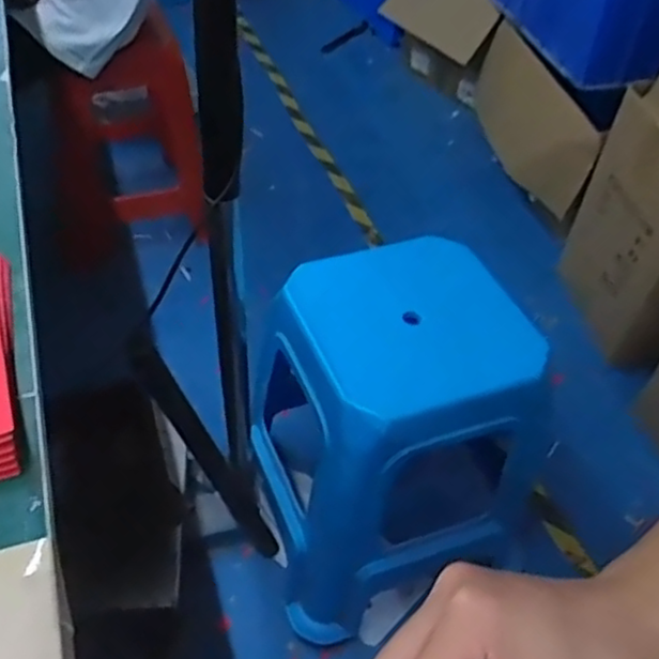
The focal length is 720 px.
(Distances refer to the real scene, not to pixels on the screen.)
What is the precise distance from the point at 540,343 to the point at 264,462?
1.502 feet

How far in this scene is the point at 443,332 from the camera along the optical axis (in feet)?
3.094

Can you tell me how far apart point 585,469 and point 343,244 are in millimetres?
769

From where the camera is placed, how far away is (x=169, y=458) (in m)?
1.126

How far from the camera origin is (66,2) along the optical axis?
1.346 meters

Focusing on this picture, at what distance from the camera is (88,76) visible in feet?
4.600

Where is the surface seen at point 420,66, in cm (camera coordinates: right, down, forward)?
(27.9, -83.4, 237.6)

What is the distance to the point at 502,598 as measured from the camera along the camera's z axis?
30.3cm

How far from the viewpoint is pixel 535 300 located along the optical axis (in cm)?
193.0

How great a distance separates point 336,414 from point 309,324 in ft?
0.444

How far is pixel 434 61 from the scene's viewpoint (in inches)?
90.91

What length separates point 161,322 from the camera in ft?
5.663

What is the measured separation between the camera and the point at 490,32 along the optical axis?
78.55 inches

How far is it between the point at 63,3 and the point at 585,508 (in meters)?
1.334

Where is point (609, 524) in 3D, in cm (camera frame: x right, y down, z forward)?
(48.2, 34.5, 128.9)

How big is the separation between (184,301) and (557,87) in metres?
0.975

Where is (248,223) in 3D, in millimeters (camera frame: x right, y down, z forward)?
(-199, -248, 1704)
